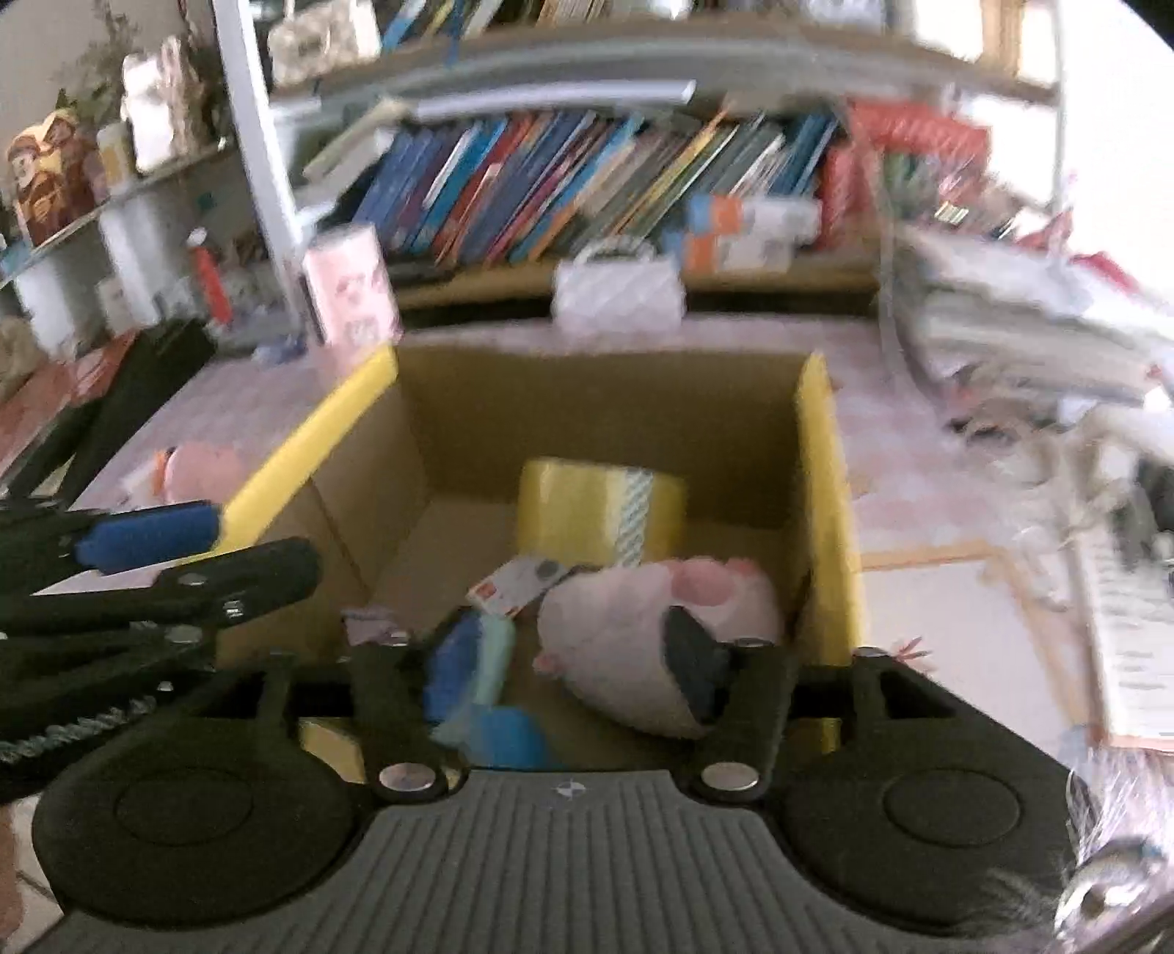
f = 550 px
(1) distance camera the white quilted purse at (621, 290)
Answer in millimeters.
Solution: 512
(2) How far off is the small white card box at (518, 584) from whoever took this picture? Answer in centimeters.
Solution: 29.2
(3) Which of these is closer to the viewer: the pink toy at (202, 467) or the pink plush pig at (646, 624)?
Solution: pink plush pig
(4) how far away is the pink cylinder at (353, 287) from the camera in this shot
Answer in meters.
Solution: 0.400
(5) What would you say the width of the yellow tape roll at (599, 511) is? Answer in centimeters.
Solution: 4.5
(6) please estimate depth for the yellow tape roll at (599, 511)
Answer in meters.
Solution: 0.239
